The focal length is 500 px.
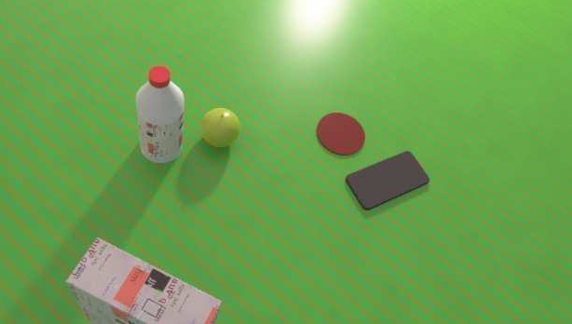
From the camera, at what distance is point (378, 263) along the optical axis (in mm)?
817

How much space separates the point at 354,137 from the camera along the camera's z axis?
0.93m

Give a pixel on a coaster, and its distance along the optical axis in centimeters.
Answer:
(340, 133), 92.8 centimeters

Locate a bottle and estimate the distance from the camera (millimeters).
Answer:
(160, 116), 718 millimeters

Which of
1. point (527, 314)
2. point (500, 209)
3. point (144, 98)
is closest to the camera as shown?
point (144, 98)

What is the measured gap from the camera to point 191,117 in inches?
34.91

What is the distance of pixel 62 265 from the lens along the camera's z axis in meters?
0.72

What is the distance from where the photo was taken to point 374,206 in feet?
2.82

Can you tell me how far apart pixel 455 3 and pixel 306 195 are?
66.8 centimetres

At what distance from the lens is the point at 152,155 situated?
81.1 centimetres

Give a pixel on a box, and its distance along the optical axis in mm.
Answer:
[143, 305], 512 mm

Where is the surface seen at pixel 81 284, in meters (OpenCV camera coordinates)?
(-0.208, 0.124, 0.510)

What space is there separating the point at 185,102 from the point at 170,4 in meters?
0.25

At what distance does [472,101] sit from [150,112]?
67.0cm

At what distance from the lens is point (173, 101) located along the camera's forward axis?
2.359 ft

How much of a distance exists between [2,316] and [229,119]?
0.43 m

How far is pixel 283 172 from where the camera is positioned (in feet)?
2.85

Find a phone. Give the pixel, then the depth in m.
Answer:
[387, 180], 0.891 m

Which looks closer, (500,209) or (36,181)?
(36,181)

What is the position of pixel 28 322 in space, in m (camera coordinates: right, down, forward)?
(-0.346, 0.215, 0.675)

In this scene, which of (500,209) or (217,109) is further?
(500,209)
